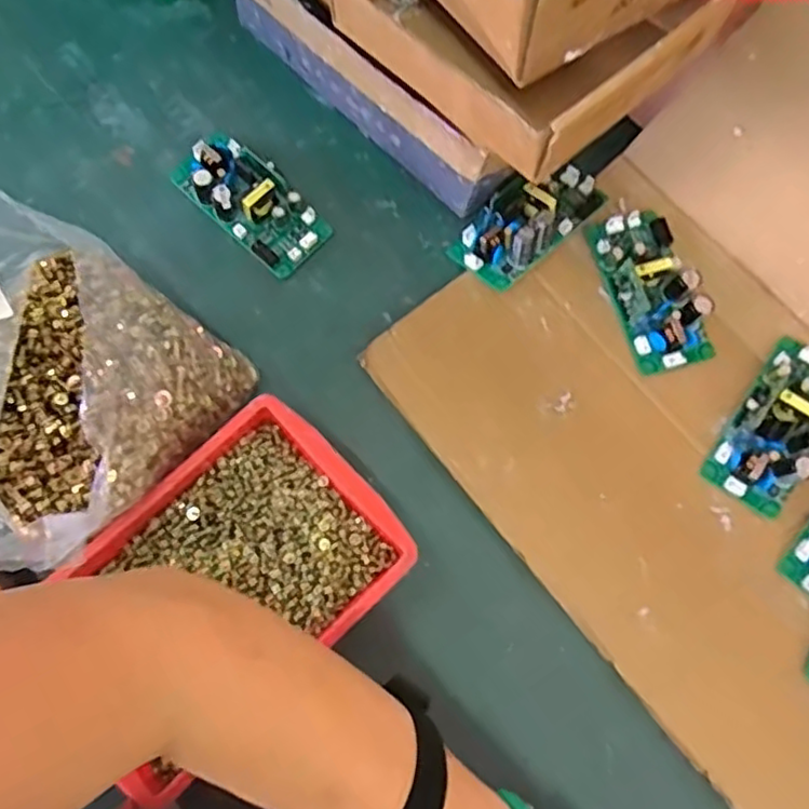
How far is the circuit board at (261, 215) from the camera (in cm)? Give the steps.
Endpoints: (192, 146), (313, 253)
Actual size ≈ 11.7 cm
Size in the image = √((313 - 192)² + (253 - 146)²) = 162 px
Focal length ≈ 690 px
Depth = focal length × actual size / size in the image = 690 × 11.7 / 162 = 49.8 cm
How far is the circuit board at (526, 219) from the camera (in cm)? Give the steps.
Endpoints: (467, 270), (581, 169)
Actual size ≈ 10.9 cm
Size in the image = √((581 - 467)² + (270 - 169)²) = 152 px
Depth = focal length × actual size / size in the image = 690 × 10.9 / 152 = 49.5 cm
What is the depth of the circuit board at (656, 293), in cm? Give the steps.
Endpoints: (622, 211), (689, 364)
Actual size ≈ 11.7 cm
Size in the image = √((689 - 622)² + (364 - 211)²) = 167 px
Depth = focal length × actual size / size in the image = 690 × 11.7 / 167 = 48.3 cm
